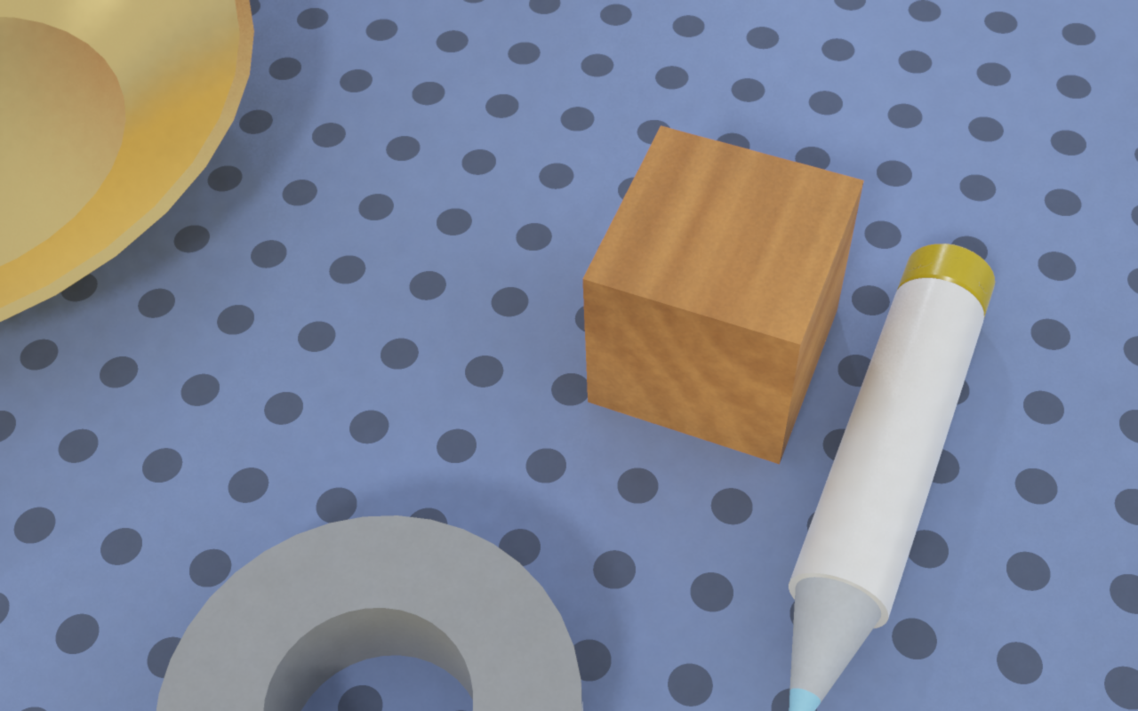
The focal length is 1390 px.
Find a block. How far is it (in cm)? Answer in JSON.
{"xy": [717, 291], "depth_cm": 23.1}
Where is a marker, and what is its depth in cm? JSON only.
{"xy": [885, 466], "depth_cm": 23.4}
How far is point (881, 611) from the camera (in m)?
0.226
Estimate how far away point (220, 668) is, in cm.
21.5
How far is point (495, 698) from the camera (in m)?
0.211
